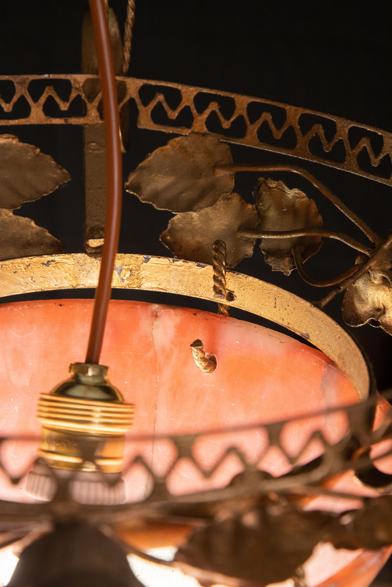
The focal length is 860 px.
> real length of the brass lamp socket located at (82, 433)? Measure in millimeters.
53
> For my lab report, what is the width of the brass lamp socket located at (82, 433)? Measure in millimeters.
35
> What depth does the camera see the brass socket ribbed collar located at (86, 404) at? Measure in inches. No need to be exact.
14
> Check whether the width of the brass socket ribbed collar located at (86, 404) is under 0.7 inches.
No.
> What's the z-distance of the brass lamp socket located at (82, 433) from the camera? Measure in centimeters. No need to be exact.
34
